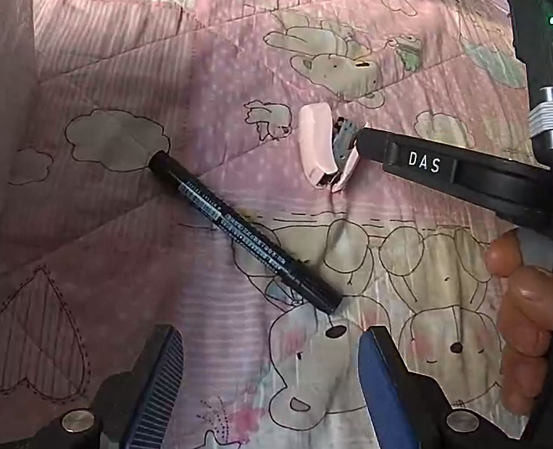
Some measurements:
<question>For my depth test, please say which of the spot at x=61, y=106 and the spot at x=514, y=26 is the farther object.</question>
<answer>The spot at x=61, y=106</answer>
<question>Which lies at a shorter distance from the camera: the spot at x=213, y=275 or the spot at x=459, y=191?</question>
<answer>The spot at x=459, y=191</answer>
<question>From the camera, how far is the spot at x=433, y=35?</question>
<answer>~43.0 cm</answer>
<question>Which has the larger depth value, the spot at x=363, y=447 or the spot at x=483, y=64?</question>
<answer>The spot at x=483, y=64</answer>
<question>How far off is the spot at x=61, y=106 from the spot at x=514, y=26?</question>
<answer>~25.9 cm</answer>
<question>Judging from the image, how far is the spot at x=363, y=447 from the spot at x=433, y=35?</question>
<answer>~40.6 cm</answer>
